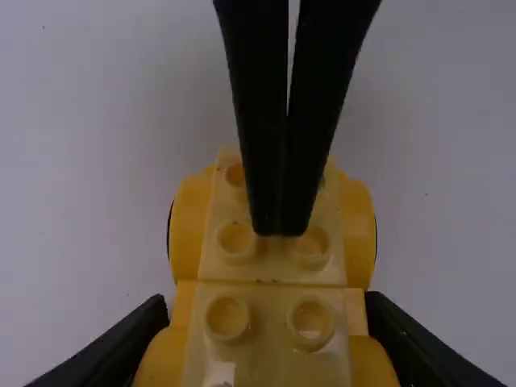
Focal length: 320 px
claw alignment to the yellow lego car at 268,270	right: 0.00 m, up: 0.03 m
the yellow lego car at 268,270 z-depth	0.06 m
